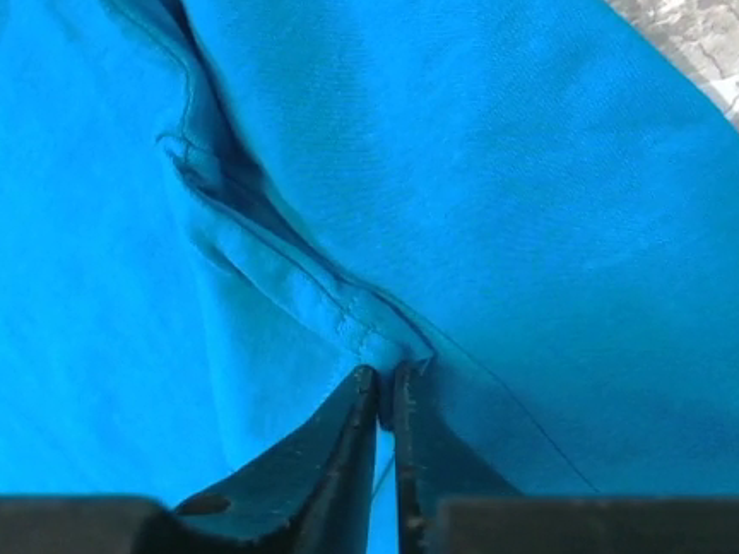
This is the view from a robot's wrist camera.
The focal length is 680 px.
Q1. Give me the depth of the surface at 717,231.
1. 62 millimetres 2. 115 millimetres 3. 34 millimetres
A1. 2

Q2. Give me the depth of the surface at 127,91.
1. 264 millimetres 2. 162 millimetres
A2. 2

Q3. Give me the depth of the surface at 76,17.
1. 89 millimetres 2. 49 millimetres 3. 27 millimetres 4. 160 millimetres
A3. 4

Q4. Give me the depth of the surface at 151,428.
1. 206 millimetres 2. 135 millimetres
A4. 1

Q5. Give me the depth of the surface at 14,349.
1. 740 millimetres 2. 1358 millimetres 3. 404 millimetres 4. 220 millimetres
A5. 4

Q6. Give me the depth of the surface at 21,165.
1. 186 millimetres 2. 93 millimetres 3. 371 millimetres
A6. 1

Q7. Please tell me the depth of the surface at 507,418 as seen from the camera.
1. 96 millimetres 2. 149 millimetres
A7. 2

Q8. Please give distance of the surface at 507,418 from the surface at 717,231.
1. 60 millimetres 2. 195 millimetres 3. 132 millimetres 4. 89 millimetres
A8. 1

